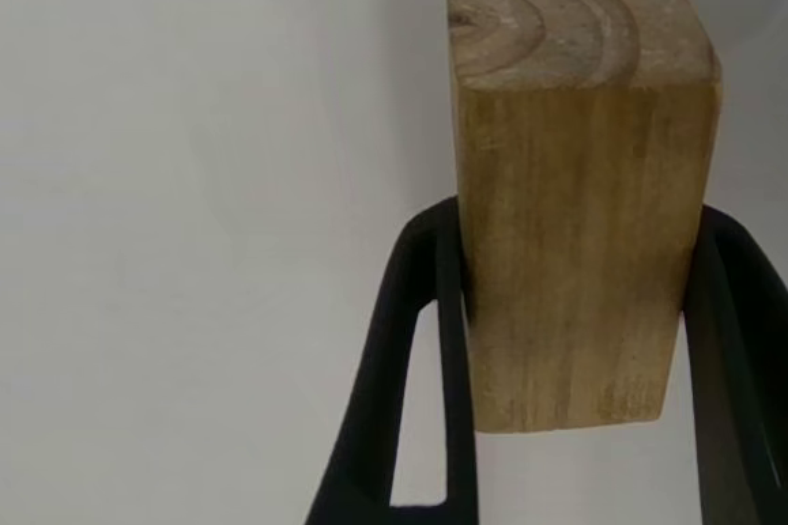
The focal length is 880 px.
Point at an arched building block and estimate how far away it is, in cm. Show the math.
Location: (579, 173)
Endpoints: (459, 204), (705, 190)
Size in the image = √((705 - 459)² + (204 - 190)²) = 246 px
True size ≈ 2.9 cm
Depth = focal length × true size / size in the image = 880 × 2.9 / 246 = 10.4 cm
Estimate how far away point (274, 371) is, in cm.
18.1
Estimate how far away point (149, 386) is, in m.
0.187
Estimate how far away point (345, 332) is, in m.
0.172
